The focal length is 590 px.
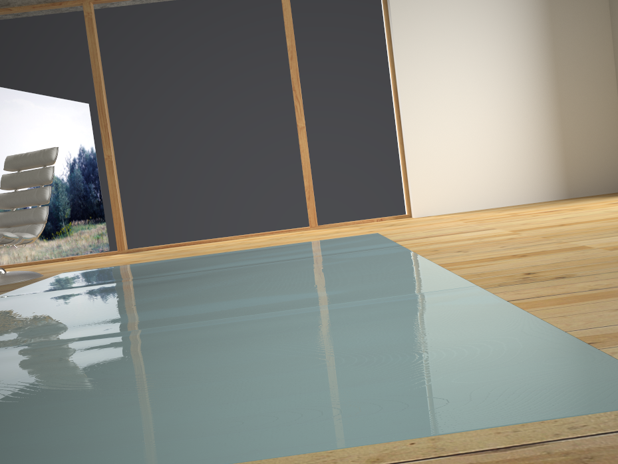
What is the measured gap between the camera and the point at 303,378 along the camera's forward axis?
127 centimetres

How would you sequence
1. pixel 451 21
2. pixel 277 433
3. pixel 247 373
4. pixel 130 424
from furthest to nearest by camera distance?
1. pixel 451 21
2. pixel 247 373
3. pixel 130 424
4. pixel 277 433

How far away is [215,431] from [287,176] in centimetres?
481

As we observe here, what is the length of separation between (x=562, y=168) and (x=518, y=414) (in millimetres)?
5256

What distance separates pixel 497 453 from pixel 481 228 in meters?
3.26

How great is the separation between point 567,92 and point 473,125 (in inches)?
38.0

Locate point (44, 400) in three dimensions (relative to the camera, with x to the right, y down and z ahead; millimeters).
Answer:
(-597, 381, 1355)

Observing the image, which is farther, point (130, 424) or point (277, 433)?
point (130, 424)

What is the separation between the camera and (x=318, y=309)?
1.97 meters

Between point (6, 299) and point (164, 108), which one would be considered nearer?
point (6, 299)

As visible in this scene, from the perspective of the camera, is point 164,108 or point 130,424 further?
point 164,108

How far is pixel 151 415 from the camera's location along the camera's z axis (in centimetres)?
117

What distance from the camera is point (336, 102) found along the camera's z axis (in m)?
5.73

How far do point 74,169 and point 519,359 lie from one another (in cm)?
533

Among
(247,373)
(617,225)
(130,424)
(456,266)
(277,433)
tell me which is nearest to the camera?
(277,433)

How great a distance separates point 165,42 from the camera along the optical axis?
18.6 ft

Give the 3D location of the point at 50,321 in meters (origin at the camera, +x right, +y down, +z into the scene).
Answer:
(-1.05, 0.36, 2.41)

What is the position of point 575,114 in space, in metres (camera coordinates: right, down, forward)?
(2.57, -1.14, 5.63)

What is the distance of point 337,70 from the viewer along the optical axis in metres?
5.71

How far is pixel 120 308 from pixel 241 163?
11.2 ft

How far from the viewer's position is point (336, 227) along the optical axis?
574cm

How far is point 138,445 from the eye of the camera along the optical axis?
103 centimetres

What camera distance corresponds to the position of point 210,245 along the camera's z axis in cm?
538
